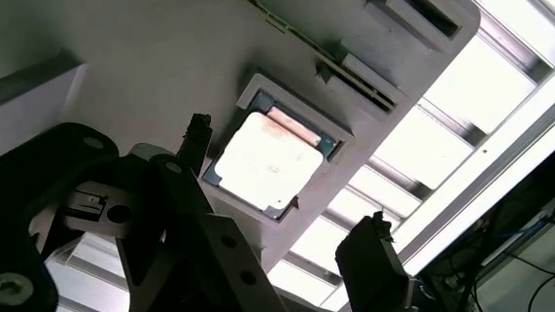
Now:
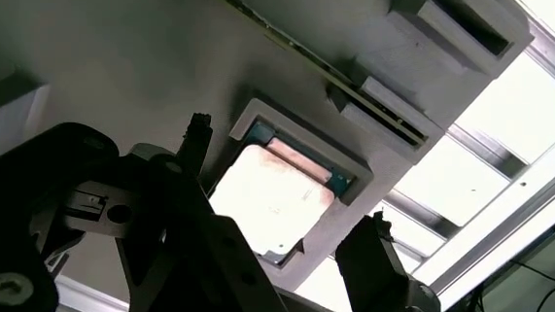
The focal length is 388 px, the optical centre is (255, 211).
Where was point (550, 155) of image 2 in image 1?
[506, 125]
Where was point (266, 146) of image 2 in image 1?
[267, 113]
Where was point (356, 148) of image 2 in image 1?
[340, 116]
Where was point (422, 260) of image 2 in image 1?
[401, 220]
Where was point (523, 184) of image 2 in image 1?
[484, 151]
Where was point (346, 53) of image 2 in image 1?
[332, 37]
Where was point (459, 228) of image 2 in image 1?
[432, 191]
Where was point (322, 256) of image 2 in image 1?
[314, 214]
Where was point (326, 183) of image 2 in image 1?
[316, 146]
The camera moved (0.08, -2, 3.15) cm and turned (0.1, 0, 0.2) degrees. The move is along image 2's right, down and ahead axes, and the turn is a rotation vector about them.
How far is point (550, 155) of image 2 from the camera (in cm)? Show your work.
Same point in image 1: (506, 125)
Lens distortion: small
Without the rotation = (506, 125) rotated by (-0.1, 0, -0.2) degrees = (506, 125)
Parallax in x = 506 − 550 = -44 px
Pixels from centre = 506 − 255 = 251 px
Depth = (focal length × move right − pixels from centre × move ahead) / parallax = (388 × 0.08 − 251 × 3.15) / (-44) = (31.04 − 790.65) / (-44) = -759.61 / (-44) = 17.3 cm
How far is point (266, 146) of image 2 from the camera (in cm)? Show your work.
Same point in image 1: (267, 113)
Lens distortion: small
Without the rotation = (267, 113) rotated by (-0.1, 0, -0.2) degrees = (267, 114)
Parallax in y = 114 − 146 = -32 px
Pixels from centre = 114 − 211 = -97 px
Depth = (focal length × move down − pixels from centre × move ahead) / parallax = (388 × (-2) − (-97) × 3.15) / (-32) = (-776 − (-305.55)) / (-32) = -470.45 / (-32) = 14.7 cm
